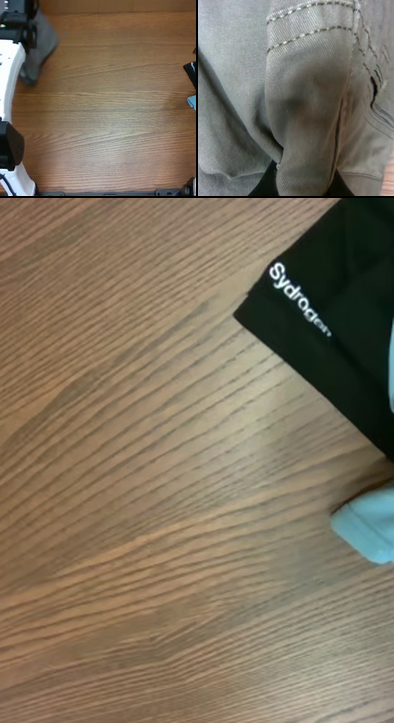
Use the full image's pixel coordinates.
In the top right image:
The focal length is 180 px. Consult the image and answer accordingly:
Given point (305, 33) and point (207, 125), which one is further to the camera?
point (207, 125)

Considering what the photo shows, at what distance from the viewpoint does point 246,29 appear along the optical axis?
0.090 metres

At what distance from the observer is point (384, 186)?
263mm

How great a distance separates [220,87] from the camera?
0.322ft

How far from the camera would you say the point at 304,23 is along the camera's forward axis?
0.076 m

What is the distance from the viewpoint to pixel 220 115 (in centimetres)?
9.9

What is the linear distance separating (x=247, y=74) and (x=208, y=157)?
2.02 inches

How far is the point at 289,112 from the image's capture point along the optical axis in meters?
0.079

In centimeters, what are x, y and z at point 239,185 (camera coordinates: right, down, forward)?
(-3.4, 5.2, 10.6)

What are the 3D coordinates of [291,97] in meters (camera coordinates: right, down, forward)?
(-0.002, 0.000, 0.079)

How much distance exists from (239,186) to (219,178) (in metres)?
0.012

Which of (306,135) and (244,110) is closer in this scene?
(306,135)

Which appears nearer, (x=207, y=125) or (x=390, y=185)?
(x=207, y=125)

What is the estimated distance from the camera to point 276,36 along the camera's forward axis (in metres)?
0.078

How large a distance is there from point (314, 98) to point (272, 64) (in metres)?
0.024

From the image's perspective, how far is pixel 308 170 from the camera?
0.218 ft

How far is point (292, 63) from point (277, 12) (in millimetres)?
24

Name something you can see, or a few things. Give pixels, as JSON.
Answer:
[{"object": "slit pocket", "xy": [375, 92]}]
